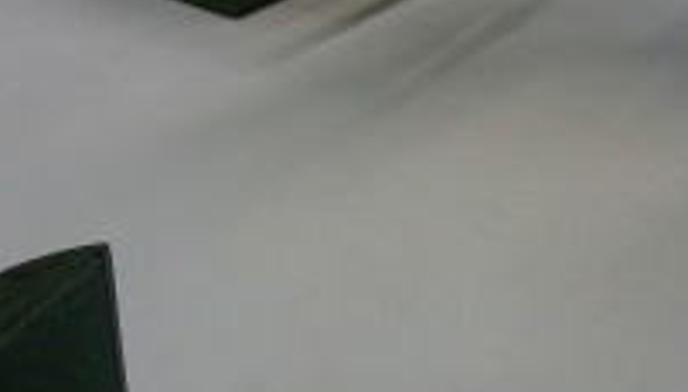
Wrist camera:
Seen from the camera, point (x=301, y=390) lies at a depth of 7.5in.
Seen from the camera, point (x=471, y=161) lies at a depth of 11.1in.
Between point (x=481, y=315) and point (x=471, y=93), the more distant from the lens is point (x=471, y=93).
Along the camera's viewing axis, point (x=301, y=66) is 13.8in out.
Looking through the camera, point (x=212, y=284) is about 8.9in away.
The depth of point (x=642, y=390) is 7.4in.
